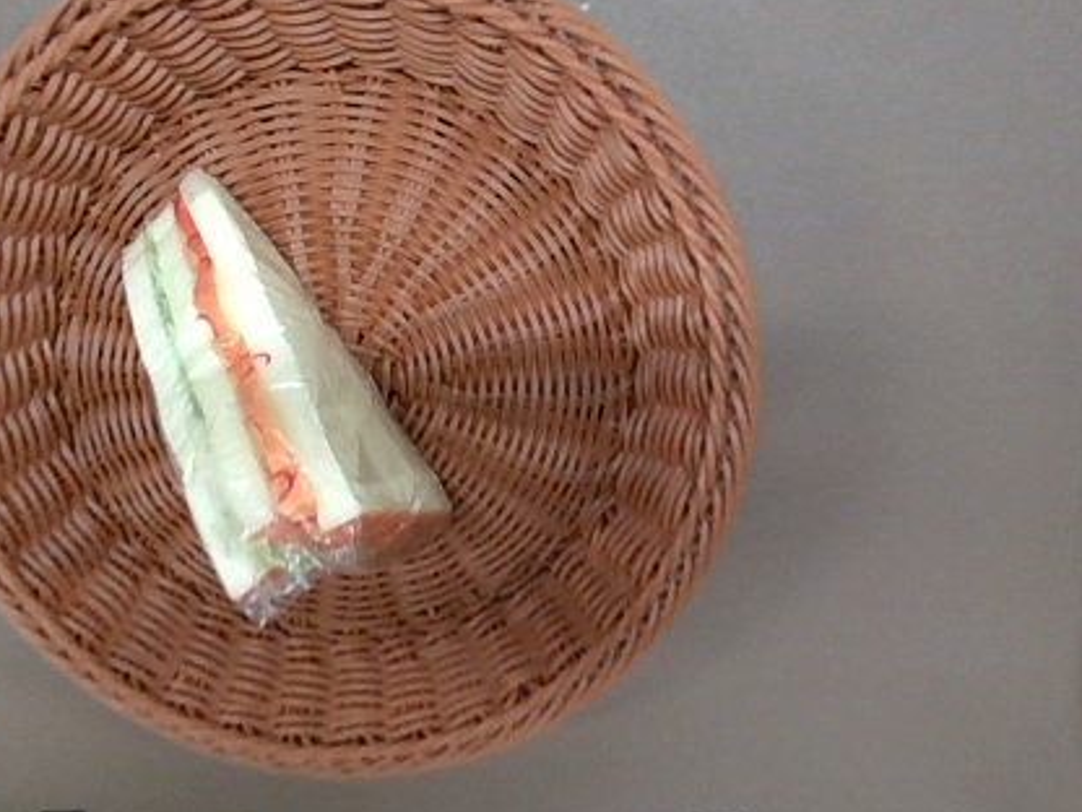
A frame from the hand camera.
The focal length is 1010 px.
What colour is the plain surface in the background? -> Grey
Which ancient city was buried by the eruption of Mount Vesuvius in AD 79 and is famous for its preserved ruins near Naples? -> The city was Pompeii.
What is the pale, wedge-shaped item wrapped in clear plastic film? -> It is a sandwich with red and green layers in its filling.
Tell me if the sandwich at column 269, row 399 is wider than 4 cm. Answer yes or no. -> yes
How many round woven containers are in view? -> One
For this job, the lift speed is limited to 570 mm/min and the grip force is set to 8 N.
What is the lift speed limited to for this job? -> The lift speed is limited to 570 mm/min.
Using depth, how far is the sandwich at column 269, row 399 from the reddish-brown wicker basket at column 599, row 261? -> It comes to 14.3 cm.
